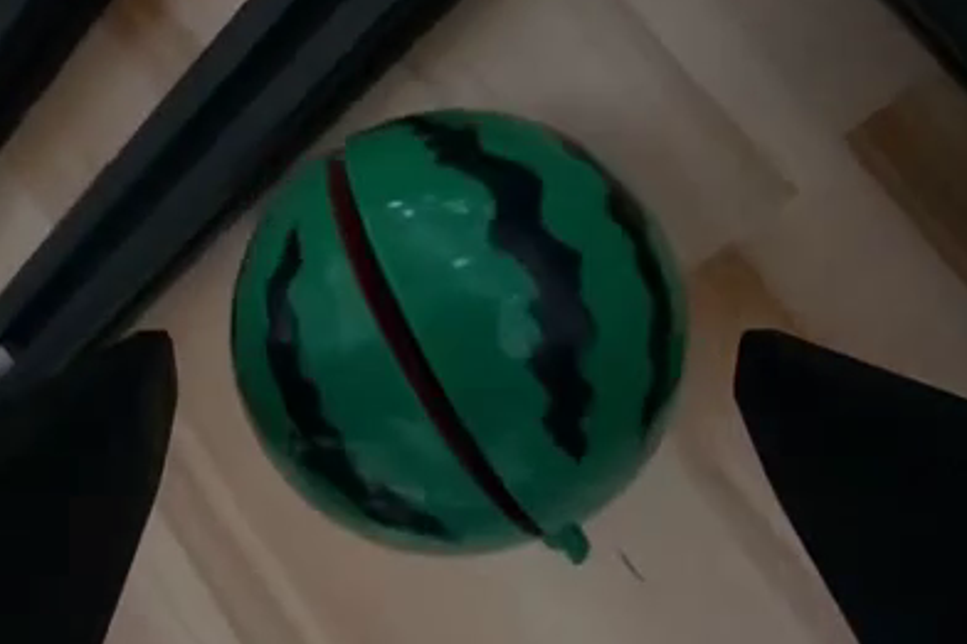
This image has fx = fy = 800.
Prompt: How wide should I open the fingers to get around the dark-striped green toy watermelon?
Response: I'd say 2.2 in.

Prompt: So how far away from us is the dark-striped green toy watermelon in this picture?
Response: About 3.5 in.

